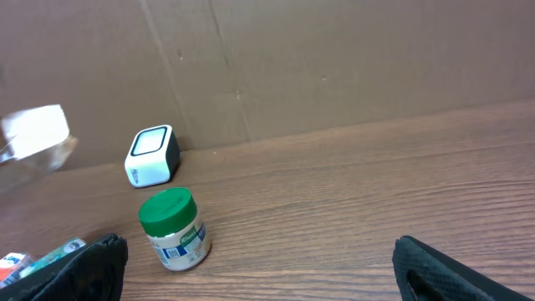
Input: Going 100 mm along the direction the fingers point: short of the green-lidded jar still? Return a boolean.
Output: true
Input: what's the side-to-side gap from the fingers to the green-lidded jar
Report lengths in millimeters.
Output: Something like 107 mm to the left.
